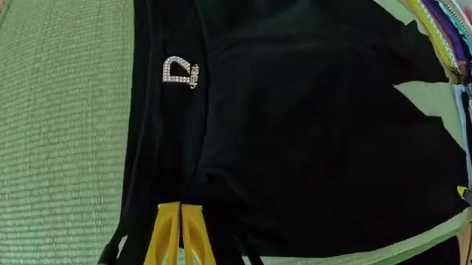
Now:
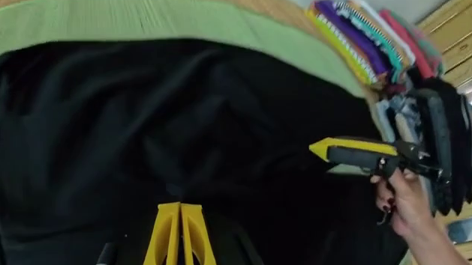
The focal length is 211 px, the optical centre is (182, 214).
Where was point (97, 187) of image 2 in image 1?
[260, 43]
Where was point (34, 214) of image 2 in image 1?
[209, 46]
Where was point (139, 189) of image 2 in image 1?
[289, 54]
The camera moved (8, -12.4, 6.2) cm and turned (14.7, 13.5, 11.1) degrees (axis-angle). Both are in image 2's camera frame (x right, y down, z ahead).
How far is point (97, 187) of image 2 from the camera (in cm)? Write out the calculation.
In image 1: (260, 43)
Lens distortion: too large to triangulate
Depth by eye ~ 17.6 cm
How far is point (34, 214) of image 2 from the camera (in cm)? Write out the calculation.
In image 1: (209, 46)
Lens distortion: too large to triangulate
Depth by eye ~ 15.6 cm
